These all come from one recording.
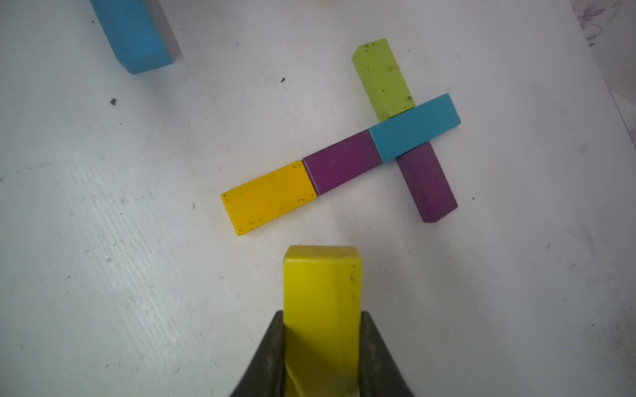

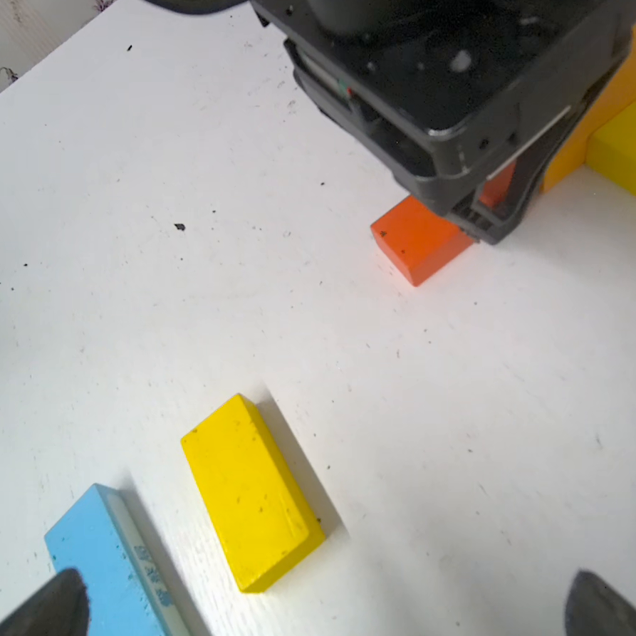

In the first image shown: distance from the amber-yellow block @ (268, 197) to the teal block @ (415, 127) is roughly 13.8 centimeters
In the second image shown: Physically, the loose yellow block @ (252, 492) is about 6.1 centimeters in length.
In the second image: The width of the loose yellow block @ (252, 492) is 3.3 centimeters.
